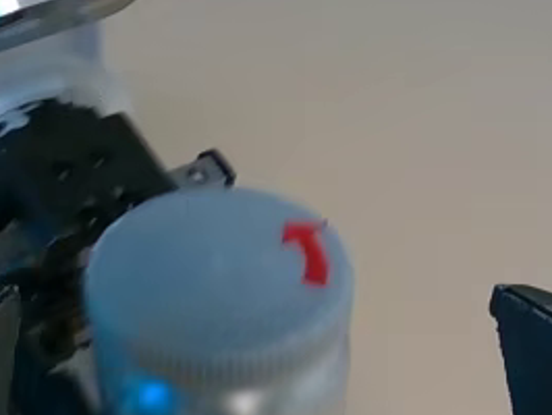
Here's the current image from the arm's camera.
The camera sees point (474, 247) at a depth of 42.8 cm.
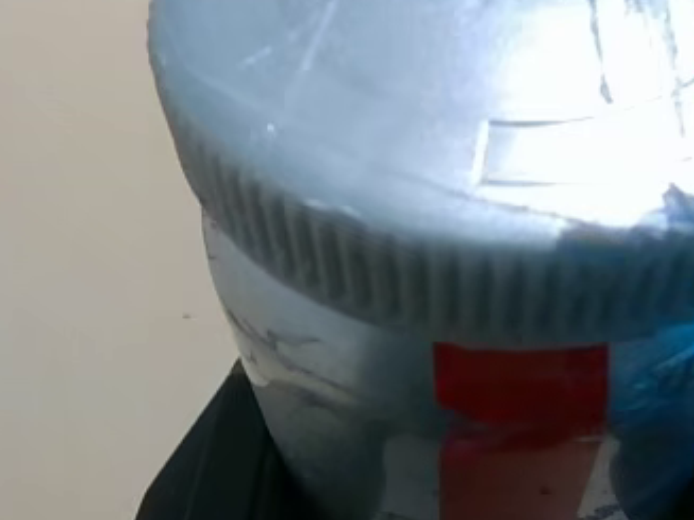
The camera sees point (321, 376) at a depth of 6.9 cm.
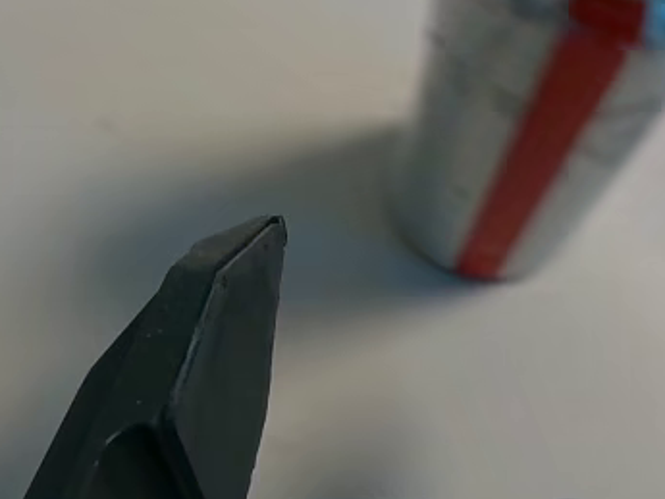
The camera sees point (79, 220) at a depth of 18.9 cm.
